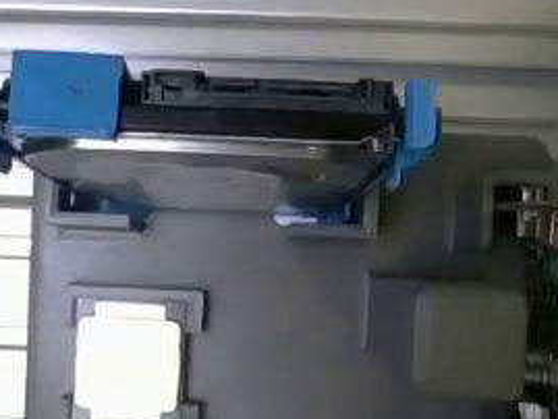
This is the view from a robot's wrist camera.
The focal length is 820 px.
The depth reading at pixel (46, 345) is 33.7 cm.
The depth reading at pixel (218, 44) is 35.8 cm.
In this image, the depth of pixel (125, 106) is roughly 19.7 cm.
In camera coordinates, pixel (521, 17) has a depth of 36.4 cm.
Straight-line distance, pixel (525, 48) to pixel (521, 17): 1.3 cm.
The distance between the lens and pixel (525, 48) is 36.3 cm.
